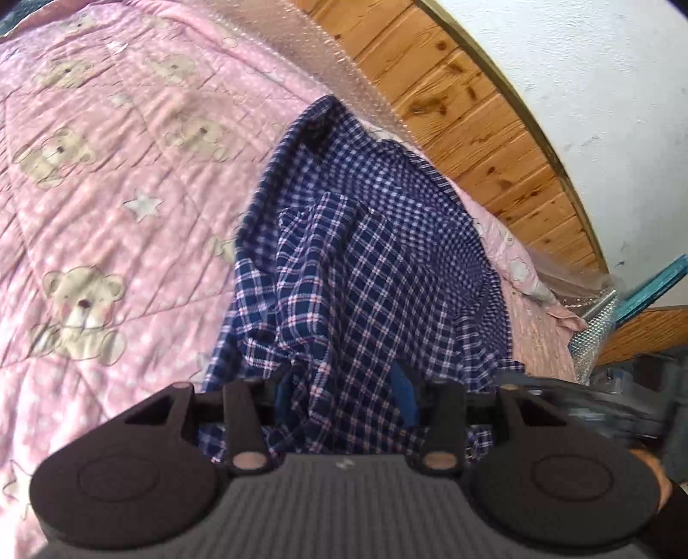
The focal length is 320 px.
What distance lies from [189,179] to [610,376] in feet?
6.530

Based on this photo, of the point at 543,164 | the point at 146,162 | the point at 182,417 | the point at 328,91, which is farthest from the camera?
the point at 543,164

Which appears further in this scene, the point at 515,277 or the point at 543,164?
the point at 515,277

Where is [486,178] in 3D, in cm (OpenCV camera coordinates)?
(24.3, -19.7, 49.4)

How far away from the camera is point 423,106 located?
15.58 inches

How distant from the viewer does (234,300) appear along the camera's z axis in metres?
0.183

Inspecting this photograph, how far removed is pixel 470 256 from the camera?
0.448 m

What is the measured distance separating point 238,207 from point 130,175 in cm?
8.5

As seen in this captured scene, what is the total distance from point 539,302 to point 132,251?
0.782m

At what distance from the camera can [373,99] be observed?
1.230 ft

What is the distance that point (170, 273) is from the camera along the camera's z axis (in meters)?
0.168

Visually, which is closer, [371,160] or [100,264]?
[100,264]

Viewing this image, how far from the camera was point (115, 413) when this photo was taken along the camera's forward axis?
0.116m

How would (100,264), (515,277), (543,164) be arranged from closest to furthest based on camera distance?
(100,264) < (543,164) < (515,277)

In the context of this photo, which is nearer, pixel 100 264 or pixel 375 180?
pixel 100 264

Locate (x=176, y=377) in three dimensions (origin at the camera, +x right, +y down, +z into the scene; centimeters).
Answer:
(-8.6, 4.3, 14.6)

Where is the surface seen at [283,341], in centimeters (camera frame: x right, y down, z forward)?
(-3.5, 2.7, 17.7)

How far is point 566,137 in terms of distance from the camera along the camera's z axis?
0.416m

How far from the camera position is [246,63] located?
0.981ft

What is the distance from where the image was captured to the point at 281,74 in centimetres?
31.6

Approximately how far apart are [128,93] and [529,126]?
0.535m

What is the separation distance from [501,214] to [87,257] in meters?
0.629

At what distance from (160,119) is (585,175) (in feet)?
2.267
